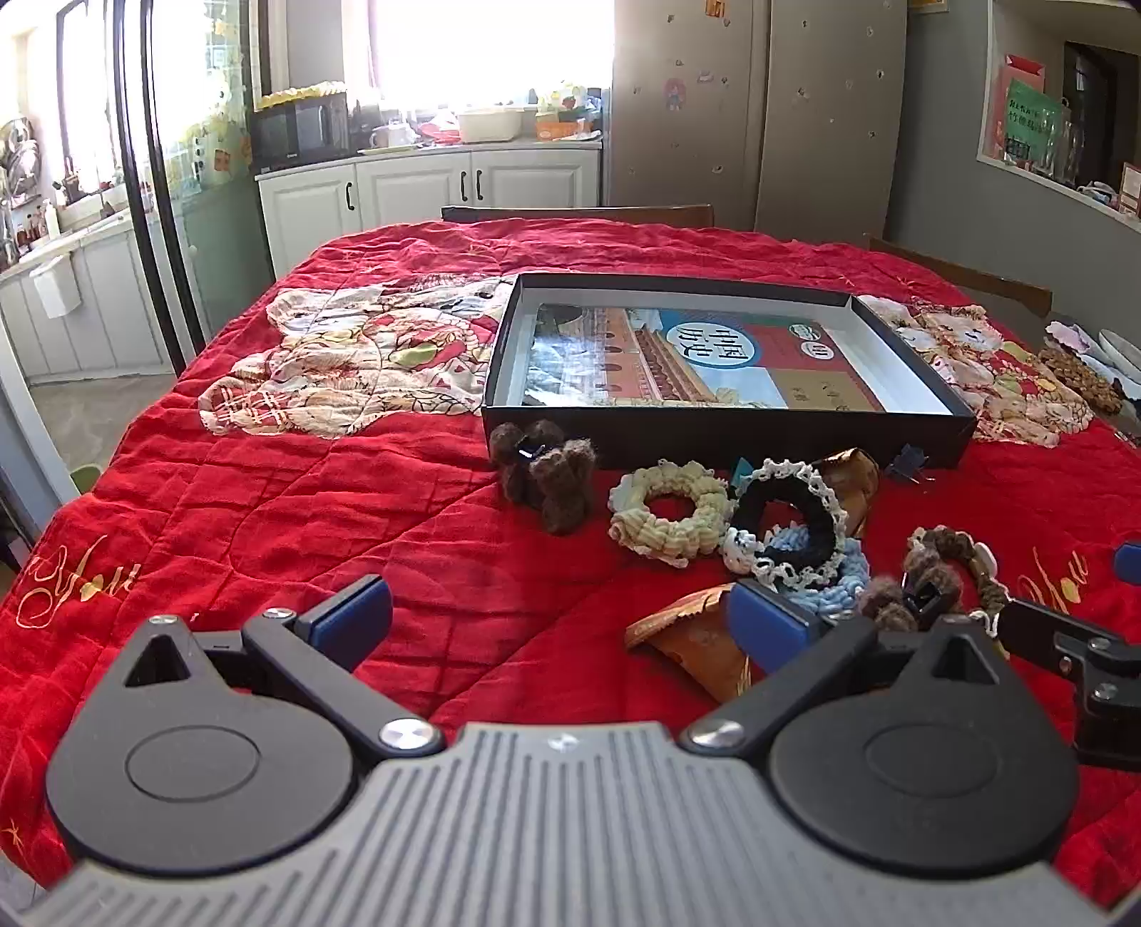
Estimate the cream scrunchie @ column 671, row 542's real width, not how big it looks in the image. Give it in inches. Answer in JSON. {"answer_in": 2.3}
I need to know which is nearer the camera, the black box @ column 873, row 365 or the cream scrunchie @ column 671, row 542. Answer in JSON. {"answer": "cream scrunchie"}
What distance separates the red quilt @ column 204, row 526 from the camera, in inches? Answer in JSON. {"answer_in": 9.9}
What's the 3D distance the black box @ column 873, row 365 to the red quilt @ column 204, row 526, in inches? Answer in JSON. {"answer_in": 19.5}
